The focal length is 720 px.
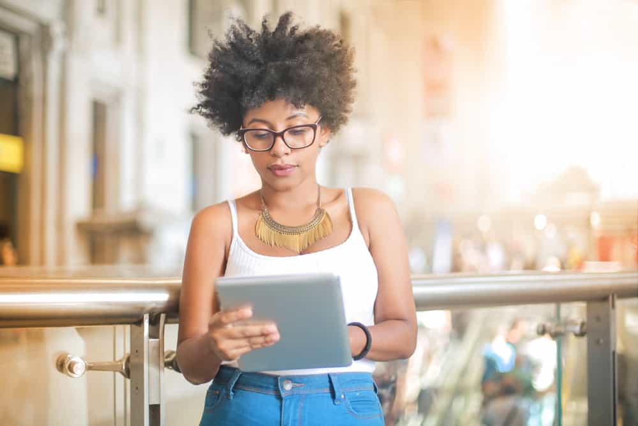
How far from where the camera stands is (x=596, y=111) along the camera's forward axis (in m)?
18.2

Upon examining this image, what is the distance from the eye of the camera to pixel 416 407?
2.04m

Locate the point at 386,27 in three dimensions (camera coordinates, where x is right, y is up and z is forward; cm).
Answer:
(162, 440, 1725)

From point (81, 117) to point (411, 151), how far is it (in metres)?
10.5

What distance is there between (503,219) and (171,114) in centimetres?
1009

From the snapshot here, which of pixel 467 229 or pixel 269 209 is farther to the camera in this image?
pixel 467 229

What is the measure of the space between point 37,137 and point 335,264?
6.91 m

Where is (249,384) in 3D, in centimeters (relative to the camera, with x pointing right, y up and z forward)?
(-14, -35, 148)

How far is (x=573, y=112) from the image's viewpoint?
18.5m

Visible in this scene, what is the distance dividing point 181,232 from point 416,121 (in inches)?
412

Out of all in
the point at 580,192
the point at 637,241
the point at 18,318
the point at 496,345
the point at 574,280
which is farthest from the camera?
the point at 580,192

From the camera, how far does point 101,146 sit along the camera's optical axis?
333 inches

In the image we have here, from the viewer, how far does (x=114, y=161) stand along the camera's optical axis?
8508 millimetres

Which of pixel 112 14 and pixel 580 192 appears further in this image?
pixel 580 192

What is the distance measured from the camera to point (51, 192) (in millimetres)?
7762

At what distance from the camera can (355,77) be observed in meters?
1.84

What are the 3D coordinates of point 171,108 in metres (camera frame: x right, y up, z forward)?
(-1.92, 1.36, 9.41)

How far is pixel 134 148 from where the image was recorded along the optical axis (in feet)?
28.9

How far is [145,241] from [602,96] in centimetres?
1451

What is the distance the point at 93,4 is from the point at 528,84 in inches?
528

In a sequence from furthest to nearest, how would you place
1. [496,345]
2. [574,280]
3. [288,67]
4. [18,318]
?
[496,345], [574,280], [288,67], [18,318]

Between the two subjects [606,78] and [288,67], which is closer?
[288,67]

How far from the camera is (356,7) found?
52.6 feet
